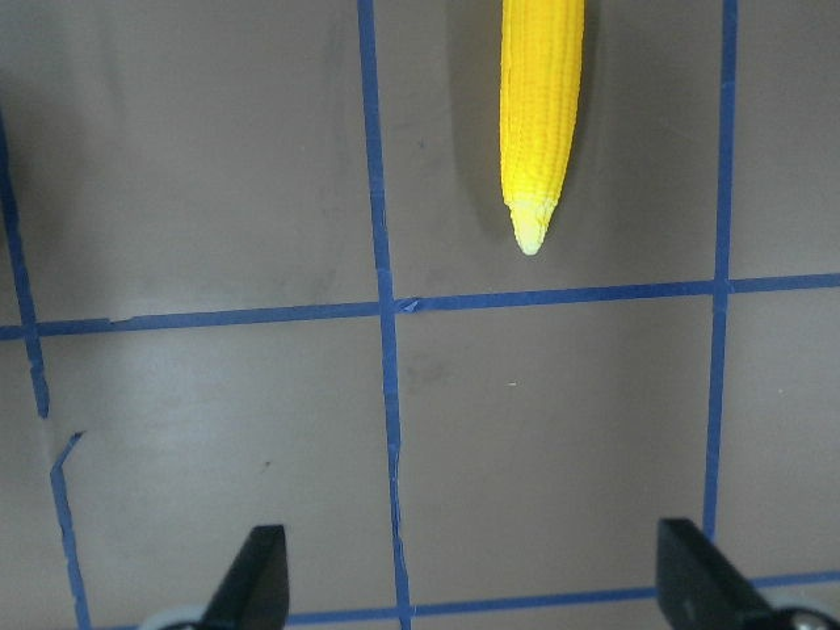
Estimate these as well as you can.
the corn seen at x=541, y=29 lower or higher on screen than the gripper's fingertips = higher
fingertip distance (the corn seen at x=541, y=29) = 30 centimetres
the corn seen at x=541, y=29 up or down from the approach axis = up
